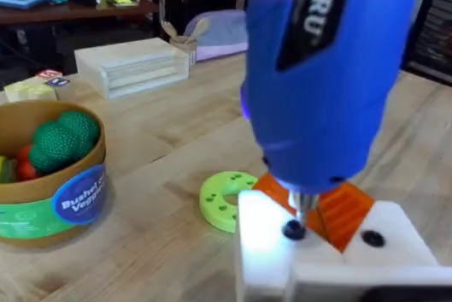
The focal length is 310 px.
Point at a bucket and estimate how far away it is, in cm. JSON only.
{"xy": [23, 211], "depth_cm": 26.2}
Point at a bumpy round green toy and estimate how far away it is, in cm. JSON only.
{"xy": [67, 135], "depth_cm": 29.3}
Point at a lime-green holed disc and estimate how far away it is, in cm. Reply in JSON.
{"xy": [228, 182], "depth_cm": 38.7}
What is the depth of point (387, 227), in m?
0.122
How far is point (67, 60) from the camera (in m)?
2.573
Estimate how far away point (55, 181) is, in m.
0.257
